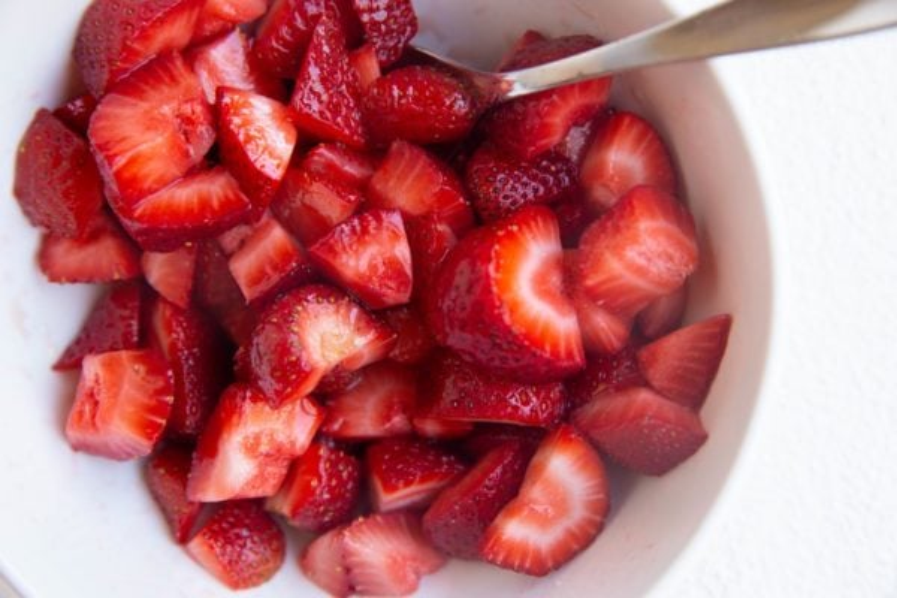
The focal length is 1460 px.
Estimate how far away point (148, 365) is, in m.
0.301
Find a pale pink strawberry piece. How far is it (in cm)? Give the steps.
Pixel: (120, 404)
Edges: (90, 453), (153, 352)
Apparent size = sqrt((153 - 90)^2 + (453 - 352)^2) = 119 px
Real size ≈ 2.4 cm
Distance = focal length * real size / apparent size = 1460 * 2.4 / 119 = 29.4 cm
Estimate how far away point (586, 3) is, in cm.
30.5
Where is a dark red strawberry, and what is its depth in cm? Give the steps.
Pixel: (550, 507)
Edges: (512, 568), (589, 446)
Apparent size = sqrt((589 - 512)^2 + (568 - 446)^2) = 144 px
Real size ≈ 2.9 cm
Distance = focal length * real size / apparent size = 1460 * 2.9 / 144 = 29.4 cm
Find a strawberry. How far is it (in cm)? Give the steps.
Pixel: (509, 299)
Edges: (491, 226), (529, 381)
Apparent size = sqrt((529 - 491)^2 + (381 - 226)^2) = 160 px
Real size ≈ 3.2 cm
Distance = focal length * real size / apparent size = 1460 * 3.2 / 160 = 29.2 cm
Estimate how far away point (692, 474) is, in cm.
28.5
